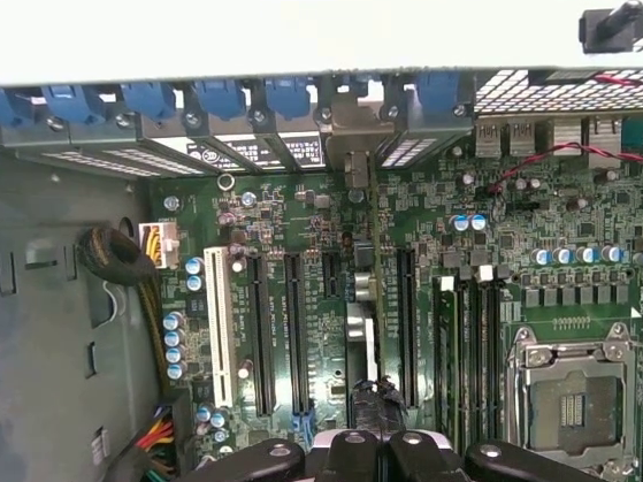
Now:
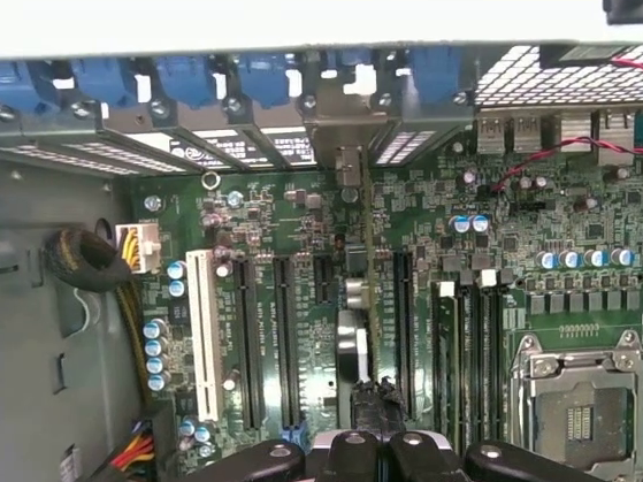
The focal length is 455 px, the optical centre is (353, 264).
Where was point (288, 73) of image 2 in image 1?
[307, 88]
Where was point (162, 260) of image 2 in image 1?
[180, 256]
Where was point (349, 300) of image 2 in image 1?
[357, 293]
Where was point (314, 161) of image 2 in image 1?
[323, 164]
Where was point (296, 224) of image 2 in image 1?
[305, 223]
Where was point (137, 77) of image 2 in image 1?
[174, 92]
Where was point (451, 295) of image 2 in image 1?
[451, 289]
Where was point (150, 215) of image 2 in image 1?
[168, 214]
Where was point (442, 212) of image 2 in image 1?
[442, 211]
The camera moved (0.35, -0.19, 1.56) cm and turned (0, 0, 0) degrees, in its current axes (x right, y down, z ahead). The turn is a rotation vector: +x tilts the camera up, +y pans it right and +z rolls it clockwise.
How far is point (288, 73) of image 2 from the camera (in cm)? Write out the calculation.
In image 1: (307, 88)
Lens distortion: small
With the camera's turn undone = (307, 88) rotated by (0, 0, 0) degrees = (307, 88)
Parallax in x = 307 - 288 = 19 px
Pixels from centre = 307 - 353 = -46 px
Depth = (focal length * move right - pixels from centre * move ahead) / parallax = (455 * 0.35 - (-46) * 1.56) / 19 = (159.25 - (-71.76)) / 19 = 231.01 / 19 = 12.2 cm
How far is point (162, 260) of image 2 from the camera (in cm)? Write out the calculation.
In image 1: (180, 256)
Lens distortion: small
With the camera's turn undone = (180, 256) rotated by (0, 0, 0) degrees = (180, 256)
Parallax in x = 180 - 162 = 18 px
Pixels from centre = 180 - 353 = -173 px
Depth = (focal length * move right - pixels from centre * move ahead) / parallax = (455 * 0.35 - (-173) * 1.56) / 18 = (159.25 - (-269.88)) / 18 = 429.13 / 18 = 23.8 cm
